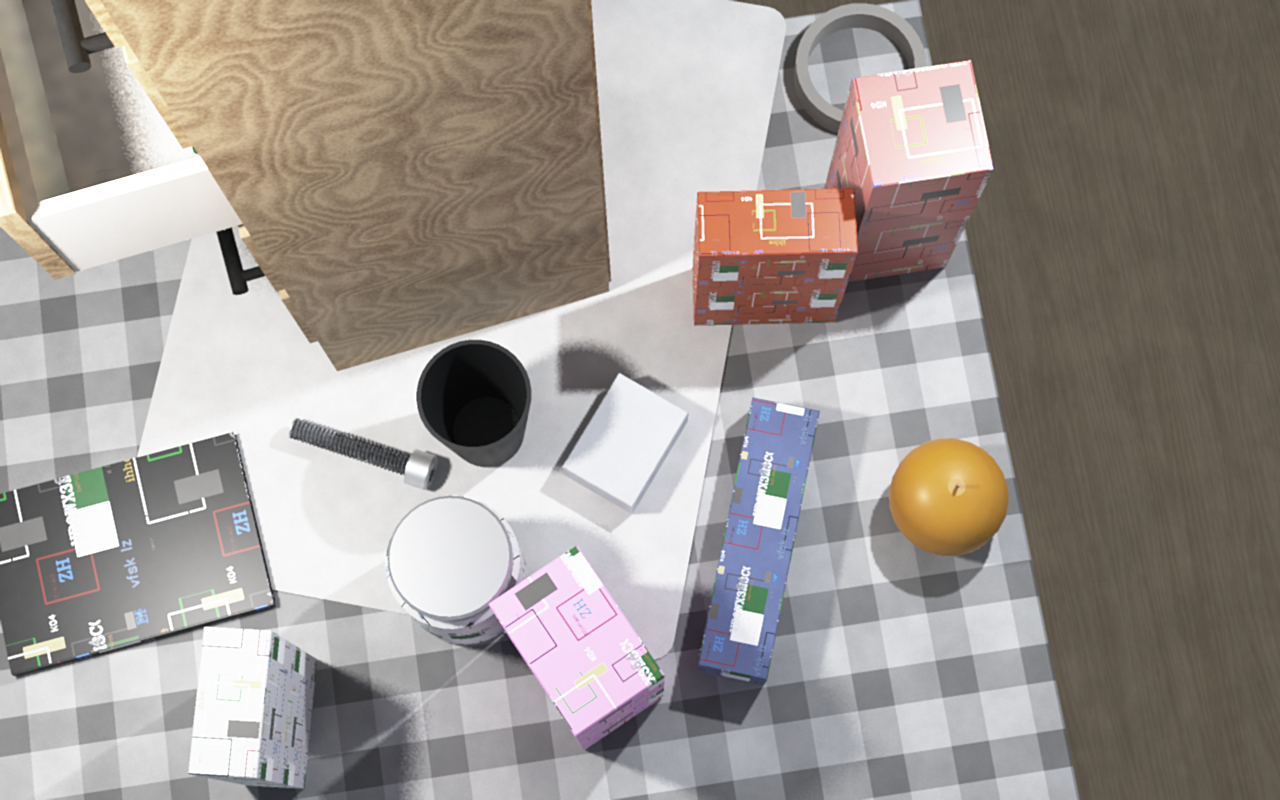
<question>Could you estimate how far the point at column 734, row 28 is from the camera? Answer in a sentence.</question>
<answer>The point at column 734, row 28 is at a depth of 1.45 meters.</answer>
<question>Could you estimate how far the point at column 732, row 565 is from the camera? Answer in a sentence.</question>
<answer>From the viewpoint of this photo, the point at column 732, row 565 is 1.32 meters away.</answer>
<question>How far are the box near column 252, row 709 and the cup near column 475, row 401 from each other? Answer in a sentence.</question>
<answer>The cup near column 475, row 401 lies at a distance from the box near column 252, row 709 of about 0.30 meters.</answer>
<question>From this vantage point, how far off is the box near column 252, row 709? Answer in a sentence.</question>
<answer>The distance between the camera and the box near column 252, row 709 comes out to 1.17 meters.</answer>
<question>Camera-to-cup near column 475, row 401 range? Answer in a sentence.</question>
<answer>The z-distance from the camera to the cup near column 475, row 401 is 1.38 meters.</answer>
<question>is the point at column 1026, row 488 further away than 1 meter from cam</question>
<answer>Yep</answer>
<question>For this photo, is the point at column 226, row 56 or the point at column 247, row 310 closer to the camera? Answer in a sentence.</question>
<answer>The nearer to the camera, of the point at column 226, row 56 and the point at column 247, row 310, is the point at column 226, row 56.</answer>
